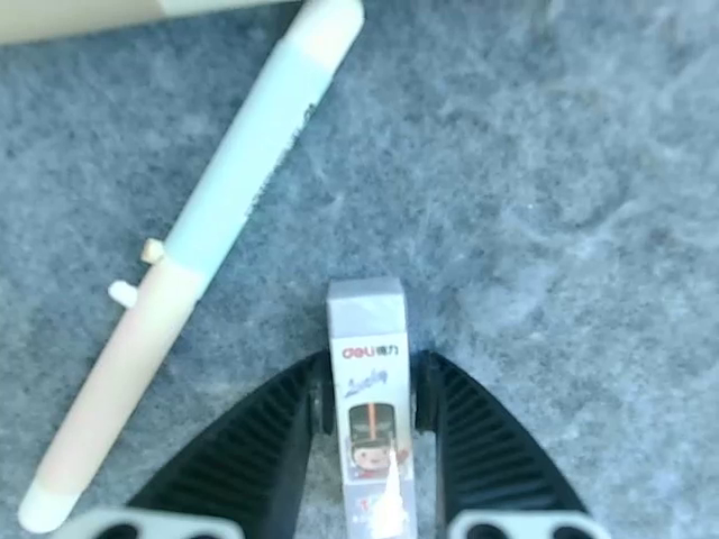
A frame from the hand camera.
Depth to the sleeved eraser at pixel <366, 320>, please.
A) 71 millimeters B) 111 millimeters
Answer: B)
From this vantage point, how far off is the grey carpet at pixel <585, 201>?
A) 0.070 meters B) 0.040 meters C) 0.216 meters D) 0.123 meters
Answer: D)
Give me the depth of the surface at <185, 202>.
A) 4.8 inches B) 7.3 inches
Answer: A)
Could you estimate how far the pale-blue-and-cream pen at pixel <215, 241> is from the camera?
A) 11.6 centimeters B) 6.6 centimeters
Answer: A)
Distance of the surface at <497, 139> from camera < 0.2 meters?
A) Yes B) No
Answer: A)
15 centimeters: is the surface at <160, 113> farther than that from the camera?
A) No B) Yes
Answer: A)
